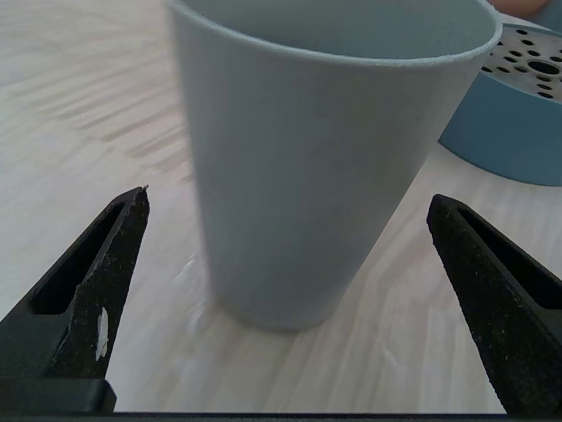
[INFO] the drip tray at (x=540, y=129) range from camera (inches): 8.9
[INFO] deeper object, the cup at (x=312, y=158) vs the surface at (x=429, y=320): surface at (x=429, y=320)
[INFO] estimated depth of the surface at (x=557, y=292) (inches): 3.5
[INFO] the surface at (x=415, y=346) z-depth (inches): 6.4
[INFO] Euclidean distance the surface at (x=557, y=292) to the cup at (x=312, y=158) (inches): 2.4
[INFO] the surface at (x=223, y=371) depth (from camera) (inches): 5.7
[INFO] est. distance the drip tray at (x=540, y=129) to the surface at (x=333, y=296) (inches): 6.5
